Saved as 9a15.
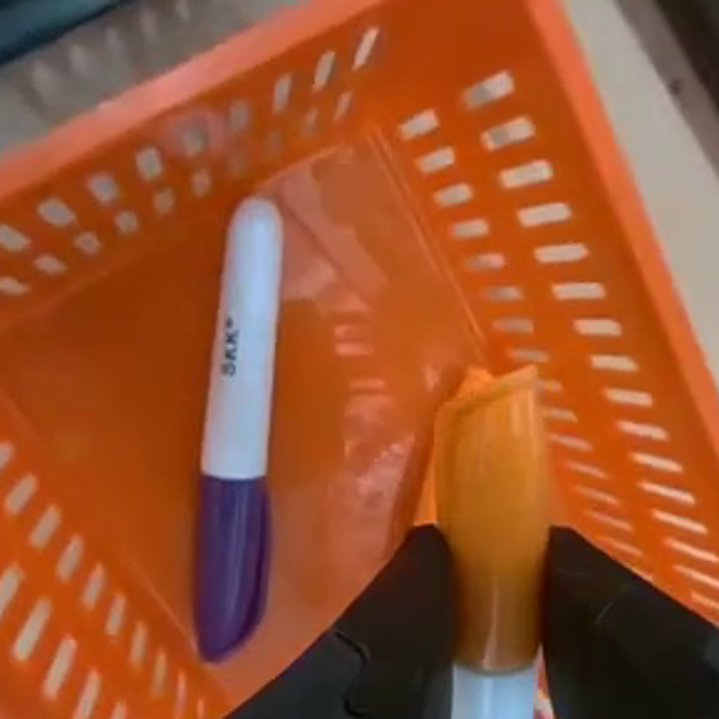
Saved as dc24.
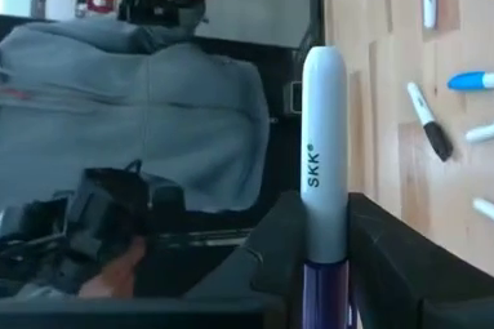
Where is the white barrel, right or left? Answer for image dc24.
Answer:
right
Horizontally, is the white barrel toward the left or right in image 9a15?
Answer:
left
